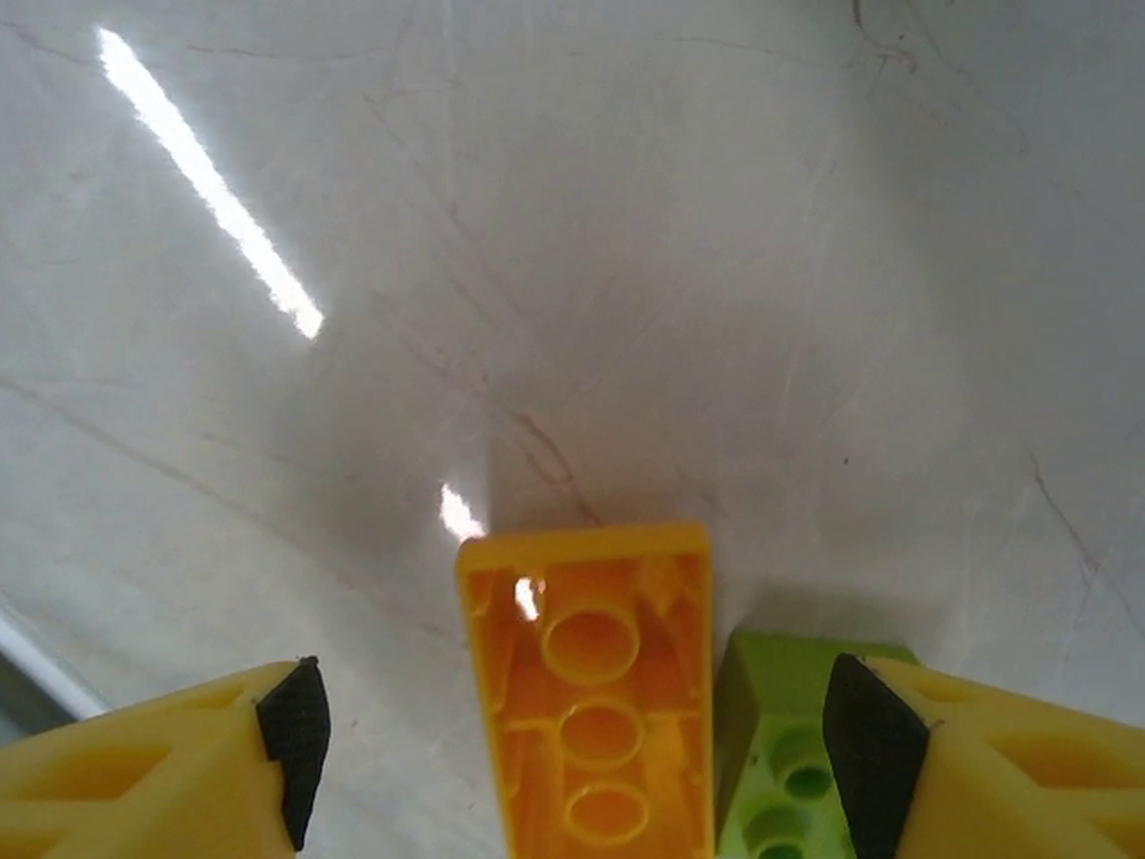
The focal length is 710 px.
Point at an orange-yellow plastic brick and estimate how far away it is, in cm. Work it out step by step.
Location: (591, 621)
Edges: (480, 694), (710, 691)
Apparent size = √((710 − 480)² + (694 − 691)²) = 230 px
Real size ≈ 3.1 cm
Depth = focal length × real size ÷ apparent size = 710 × 3.1 ÷ 230 = 9.6 cm
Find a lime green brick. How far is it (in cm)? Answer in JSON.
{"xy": [777, 797], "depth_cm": 10.7}
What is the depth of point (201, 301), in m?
0.096
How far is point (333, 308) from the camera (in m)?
0.096
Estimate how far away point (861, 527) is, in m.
0.110
